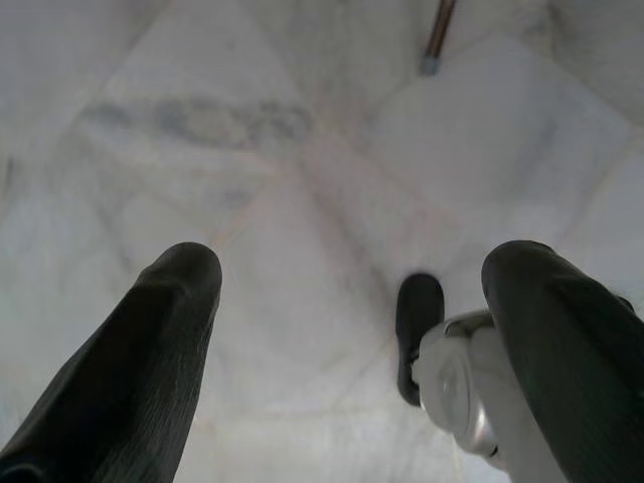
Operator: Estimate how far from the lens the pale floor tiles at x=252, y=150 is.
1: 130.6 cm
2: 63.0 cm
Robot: 2: 63.0 cm
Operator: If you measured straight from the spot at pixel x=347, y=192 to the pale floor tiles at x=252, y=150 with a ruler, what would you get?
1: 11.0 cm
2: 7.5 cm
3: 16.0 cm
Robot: 3: 16.0 cm
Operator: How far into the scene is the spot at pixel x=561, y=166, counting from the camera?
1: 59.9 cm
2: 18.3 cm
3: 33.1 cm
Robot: 1: 59.9 cm
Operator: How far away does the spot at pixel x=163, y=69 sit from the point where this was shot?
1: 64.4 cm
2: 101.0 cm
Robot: 1: 64.4 cm
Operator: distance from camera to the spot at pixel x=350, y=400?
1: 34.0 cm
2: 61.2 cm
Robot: 2: 61.2 cm
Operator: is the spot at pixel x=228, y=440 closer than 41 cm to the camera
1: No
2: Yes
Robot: 1: No
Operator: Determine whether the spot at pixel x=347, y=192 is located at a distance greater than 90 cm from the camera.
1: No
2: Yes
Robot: 1: No
